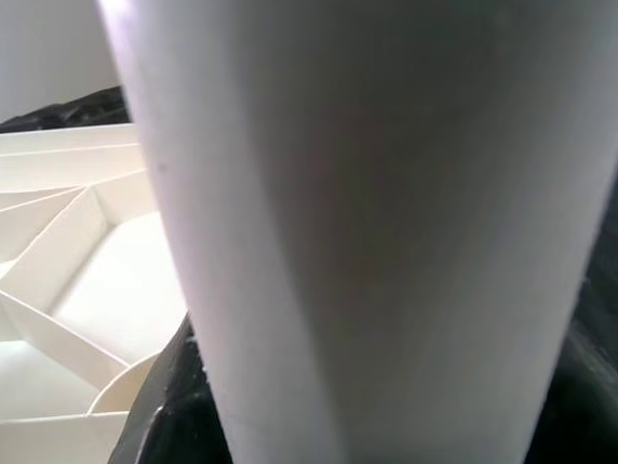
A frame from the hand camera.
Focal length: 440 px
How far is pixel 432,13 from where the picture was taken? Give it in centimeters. 3.8 centimeters
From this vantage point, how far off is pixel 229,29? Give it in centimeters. 4.1 centimeters
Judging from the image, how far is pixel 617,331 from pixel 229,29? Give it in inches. 10.3 inches
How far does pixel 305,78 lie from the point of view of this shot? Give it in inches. 1.6 inches
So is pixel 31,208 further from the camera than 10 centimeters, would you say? yes
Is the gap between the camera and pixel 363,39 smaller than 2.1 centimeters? no
